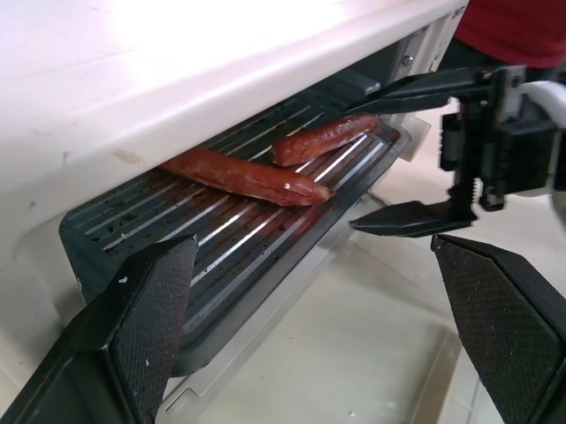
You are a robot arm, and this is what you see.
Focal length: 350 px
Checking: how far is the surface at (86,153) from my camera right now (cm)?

6.5

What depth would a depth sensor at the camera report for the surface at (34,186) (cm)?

6.2

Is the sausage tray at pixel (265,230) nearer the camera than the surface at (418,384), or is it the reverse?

sausage tray at pixel (265,230)

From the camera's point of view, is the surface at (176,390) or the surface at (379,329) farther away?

surface at (379,329)

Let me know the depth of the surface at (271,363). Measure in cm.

22.1

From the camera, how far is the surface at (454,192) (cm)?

21.1

